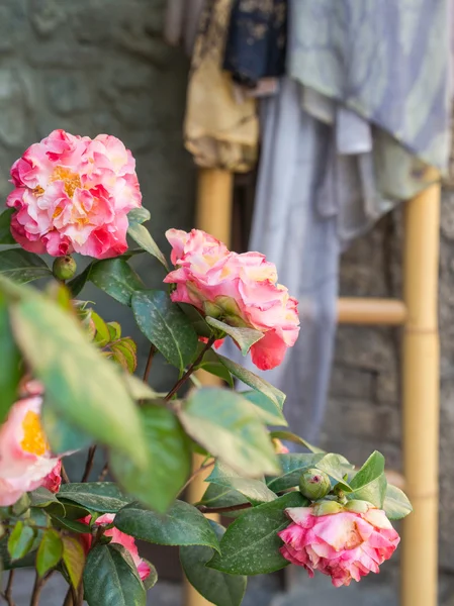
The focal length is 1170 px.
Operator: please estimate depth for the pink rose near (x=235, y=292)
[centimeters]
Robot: 77.9 cm.
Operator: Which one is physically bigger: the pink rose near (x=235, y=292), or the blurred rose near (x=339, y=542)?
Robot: The pink rose.
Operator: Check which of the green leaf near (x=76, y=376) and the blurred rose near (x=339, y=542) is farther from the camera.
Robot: The blurred rose.
